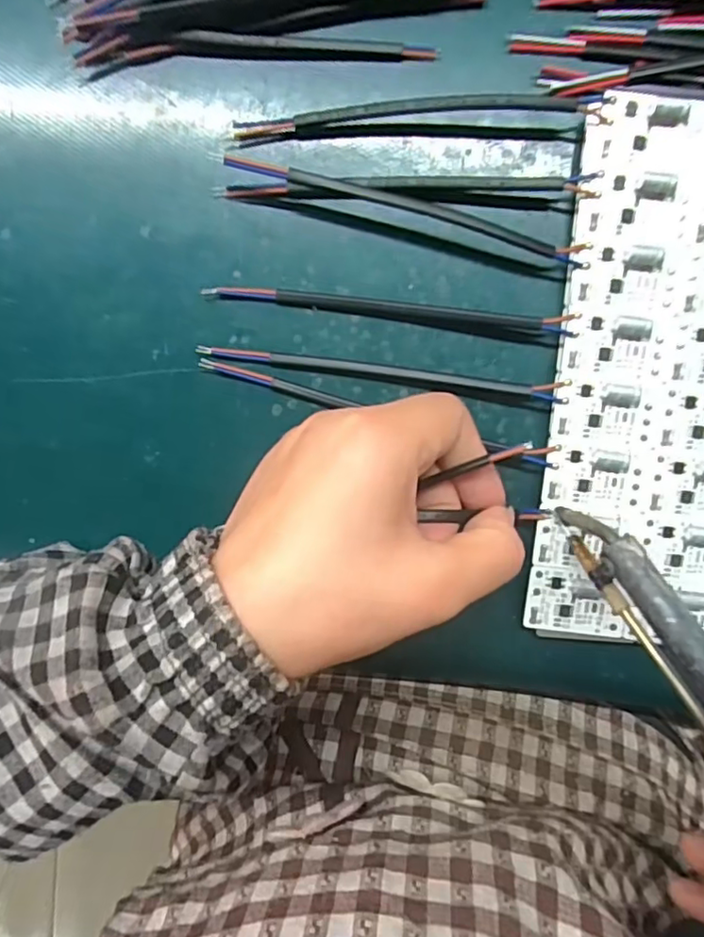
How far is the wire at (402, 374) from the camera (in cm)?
23.6
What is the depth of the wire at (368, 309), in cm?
23.3
